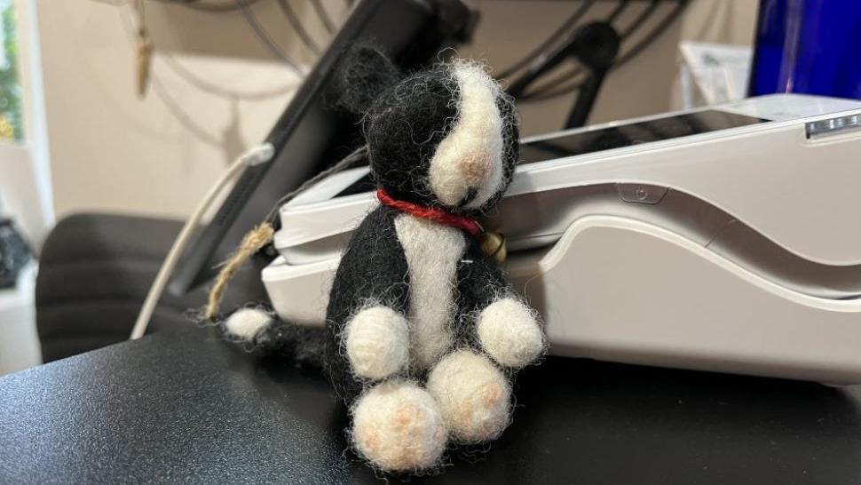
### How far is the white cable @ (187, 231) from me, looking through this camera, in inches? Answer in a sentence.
The camera is separated from the white cable @ (187, 231) by 12.2 in.

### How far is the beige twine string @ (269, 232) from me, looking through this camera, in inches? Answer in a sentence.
The camera is separated from the beige twine string @ (269, 232) by 9.5 in.

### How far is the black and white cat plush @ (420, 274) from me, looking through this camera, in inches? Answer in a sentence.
The camera is separated from the black and white cat plush @ (420, 274) by 7.8 in.

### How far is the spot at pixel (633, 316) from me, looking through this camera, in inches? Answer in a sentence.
The camera is separated from the spot at pixel (633, 316) by 8.6 in.

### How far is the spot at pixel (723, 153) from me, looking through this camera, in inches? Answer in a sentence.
The camera is separated from the spot at pixel (723, 153) by 8.2 in.

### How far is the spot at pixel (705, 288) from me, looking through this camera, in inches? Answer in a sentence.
The camera is separated from the spot at pixel (705, 288) by 8.4 in.

